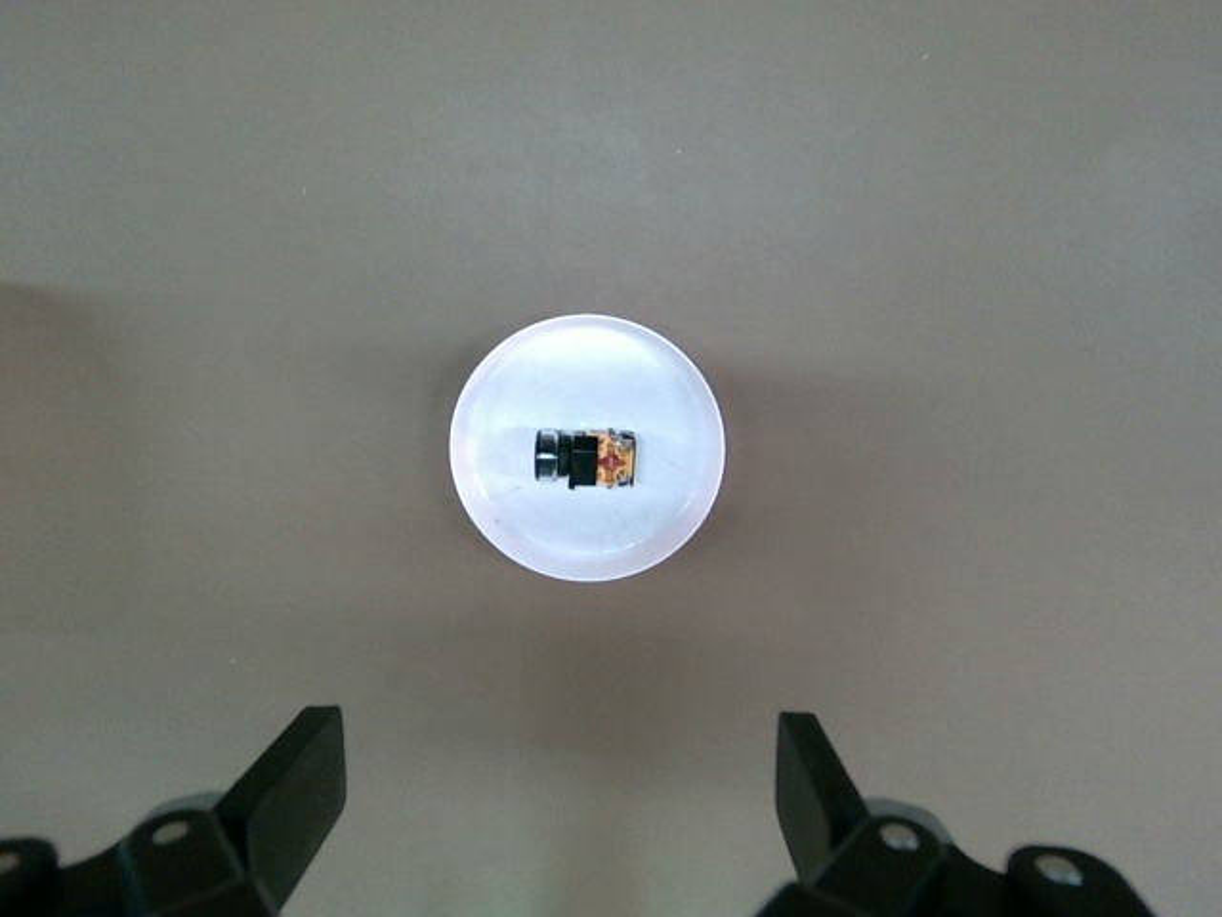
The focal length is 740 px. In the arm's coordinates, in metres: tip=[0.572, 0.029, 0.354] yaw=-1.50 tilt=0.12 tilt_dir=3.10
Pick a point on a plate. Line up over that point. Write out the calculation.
Plate: at (569, 371)
Spot straight below the gripper: (600, 434)
Offset right in the image: about -0.020 m
Offset up in the image: about 0.040 m
Image right, in the arm's axes = (cos(yaw), sin(yaw)) = (cos(-1.50), sin(-1.50)) = (0.071, -0.997)
Image up, in the arm's axes = (-sin(yaw), cos(yaw)) = (0.997, 0.071)
Move = offset right * image right + offset up * image up = -0.020 * (0.071, -0.997) + 0.040 * (0.997, 0.071) = (0.038, 0.023) m
Goal = tip + move = (0.572, 0.029) + (0.038, 0.023) = (0.610, 0.052) m
Length of the move = sqrt(0.038^2 + 0.023^2) = 0.044 m
Already lined up (within 0.02 m)? 0.044 >= 0.02, so no
